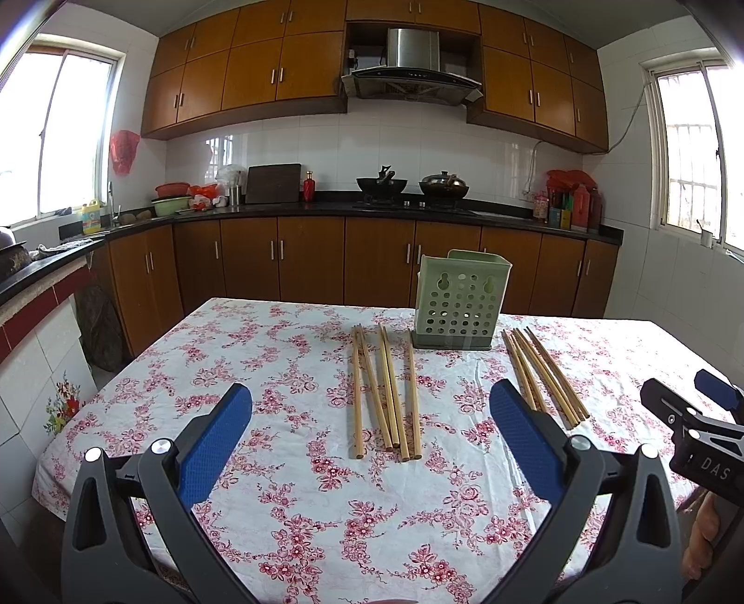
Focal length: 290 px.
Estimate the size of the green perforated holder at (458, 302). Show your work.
Actual size ~ 15.5 cm
Edge pixels: (454, 350), (467, 251)
Size in pixels = sqrt((467 - 454)**2 + (350 - 251)**2) = 100 px
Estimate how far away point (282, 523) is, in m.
0.161
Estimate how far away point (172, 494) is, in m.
0.044
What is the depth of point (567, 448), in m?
0.060
